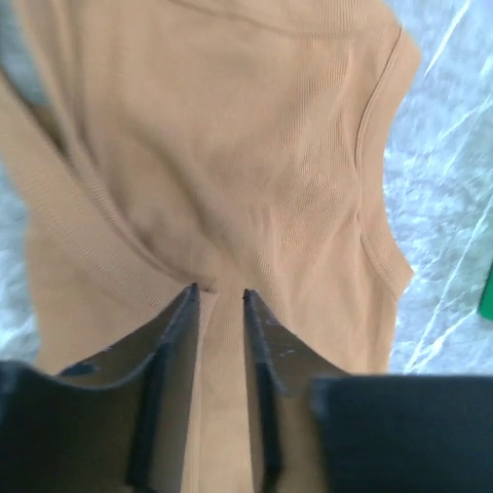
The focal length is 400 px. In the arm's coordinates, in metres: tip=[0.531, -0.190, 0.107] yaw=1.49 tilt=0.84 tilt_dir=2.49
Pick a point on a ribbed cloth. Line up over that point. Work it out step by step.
Ribbed cloth: at (204, 149)
Where the gripper would land: (150, 255)
Error right in the image ~ 0.035 m
Error up in the image ~ 0.057 m
Image right, in the arm's axes = (cos(yaw), sin(yaw)) = (cos(1.49), sin(1.49)) = (0.081, 0.997)
Image up, in the arm's axes = (-sin(yaw), cos(yaw)) = (-0.997, 0.081)
Move = error right * image right + error up * image up = 0.035 * (0.081, 0.997) + 0.057 * (-0.997, 0.081) = (-0.054, 0.040) m
Target = tip + move = (0.531, -0.190) + (-0.054, 0.040) = (0.477, -0.150) m
Distance to move = sqrt((-0.054)**2 + 0.040**2) = 0.067 m
Already lined up (within 0.02 m)? 0.067 >= 0.02, so no
